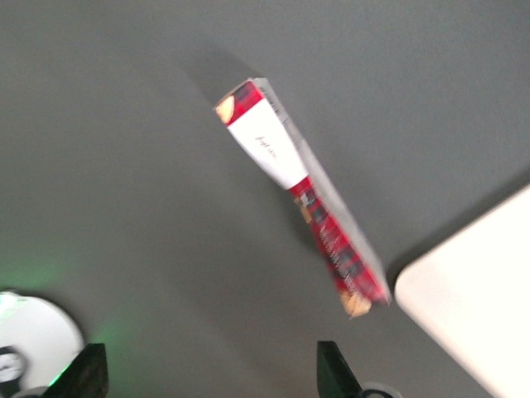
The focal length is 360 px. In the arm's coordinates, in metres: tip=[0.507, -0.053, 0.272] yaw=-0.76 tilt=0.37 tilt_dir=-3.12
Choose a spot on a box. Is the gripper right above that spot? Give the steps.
Box: pixel (307, 200)
Spot straight below the gripper: (287, 179)
Error right in the picture ≈ 0.029 m
Error up in the picture ≈ 0.006 m (measured parallel to the ground, though from here the point appears below the landing spot)
Picture right, in the arm's axes = (cos(yaw), sin(yaw)) = (cos(-0.76), sin(-0.76)) = (0.725, -0.689)
Picture up, in the arm's axes = (-sin(yaw), cos(yaw)) = (0.689, 0.725)
Move = error right · picture right + error up · picture up = 0.029 · (0.725, -0.689) + 0.006 · (0.689, 0.725) = (0.025, -0.016) m
Goal = tip + move = (0.507, -0.053) + (0.025, -0.016) = (0.532, -0.069) m
Distance to move = √(0.025² + (-0.016)²) = 0.030 m
Lined up (within 0.02 m)? 0.030 ≥ 0.02, so no
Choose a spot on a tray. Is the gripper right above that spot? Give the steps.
Tray: pixel (474, 308)
Spot straight below the gripper: (287, 179)
Error right in the picture ≈ 0.217 m
Error up in the picture ≈ -0.133 m
Picture right, in the arm's axes = (cos(yaw), sin(yaw)) = (cos(-0.76), sin(-0.76)) = (0.725, -0.689)
Picture up, in the arm's axes = (-sin(yaw), cos(yaw)) = (0.689, 0.725)
Move = error right · picture right + error up · picture up = 0.217 · (0.725, -0.689) + (-0.133) · (0.689, 0.725) = (0.066, -0.246) m
Goal = tip + move = (0.507, -0.053) + (0.066, -0.246) = (0.573, -0.299) m
Distance to move = √(0.066² + (-0.246)²) = 0.255 m
Lined up (within 0.02 m)? 0.255 ≥ 0.02, so no
